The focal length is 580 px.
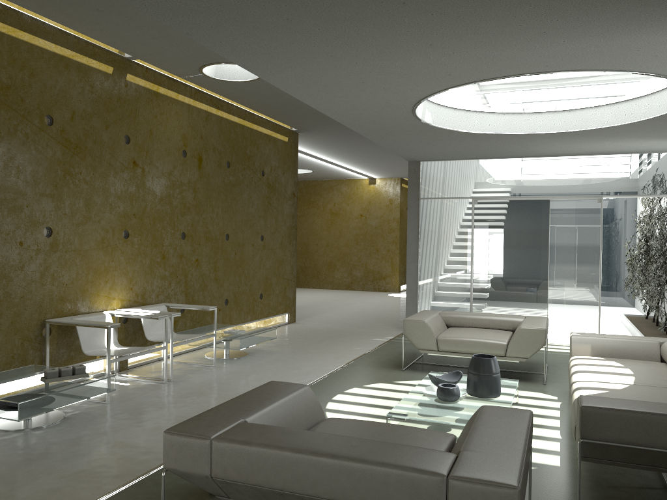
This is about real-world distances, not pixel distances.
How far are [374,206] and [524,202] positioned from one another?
8.50 meters

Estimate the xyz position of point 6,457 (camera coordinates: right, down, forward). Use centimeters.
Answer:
(-207, 131, 366)

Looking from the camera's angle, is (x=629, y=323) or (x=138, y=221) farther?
(x=629, y=323)

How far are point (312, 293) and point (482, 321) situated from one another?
30.5 ft

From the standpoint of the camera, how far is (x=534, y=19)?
3337 mm

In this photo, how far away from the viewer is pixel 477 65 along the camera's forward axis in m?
4.20

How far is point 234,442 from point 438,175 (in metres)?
7.14

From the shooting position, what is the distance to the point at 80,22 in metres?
5.09

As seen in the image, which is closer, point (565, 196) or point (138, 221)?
point (138, 221)

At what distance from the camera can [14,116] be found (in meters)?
4.84

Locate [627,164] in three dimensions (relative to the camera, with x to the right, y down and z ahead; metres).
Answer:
(4.06, -1.18, 7.98)

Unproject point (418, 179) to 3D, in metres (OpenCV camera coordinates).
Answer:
(1.33, -1.11, 9.05)

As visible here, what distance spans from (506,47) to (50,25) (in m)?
3.96

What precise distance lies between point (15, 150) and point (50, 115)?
52 centimetres

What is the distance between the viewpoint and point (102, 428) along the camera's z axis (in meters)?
4.26

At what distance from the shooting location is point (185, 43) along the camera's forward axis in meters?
5.60

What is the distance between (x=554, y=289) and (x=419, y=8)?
607 centimetres

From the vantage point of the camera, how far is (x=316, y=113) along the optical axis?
853 cm

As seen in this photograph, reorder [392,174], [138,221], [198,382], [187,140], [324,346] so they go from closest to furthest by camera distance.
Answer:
[198,382] → [138,221] → [187,140] → [324,346] → [392,174]

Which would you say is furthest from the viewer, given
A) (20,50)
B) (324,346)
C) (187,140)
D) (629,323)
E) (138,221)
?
(629,323)

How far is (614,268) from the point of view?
13560mm

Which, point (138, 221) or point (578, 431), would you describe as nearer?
point (578, 431)

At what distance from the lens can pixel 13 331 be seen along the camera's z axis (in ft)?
16.0
